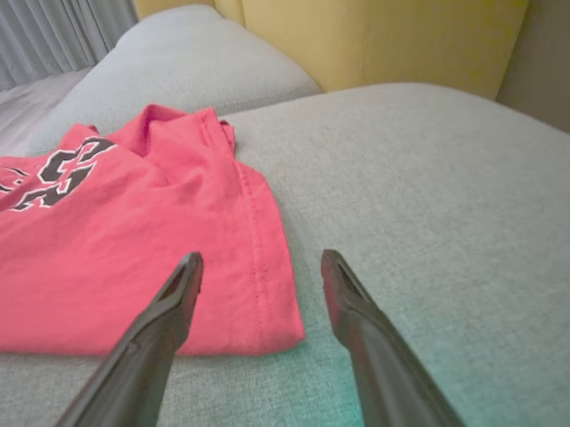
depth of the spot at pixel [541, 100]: 527 mm
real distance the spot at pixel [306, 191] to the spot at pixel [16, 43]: 3936 mm
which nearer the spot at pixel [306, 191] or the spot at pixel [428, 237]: the spot at pixel [428, 237]
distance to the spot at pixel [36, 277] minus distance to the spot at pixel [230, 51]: -523 mm
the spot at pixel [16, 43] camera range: 2626 mm
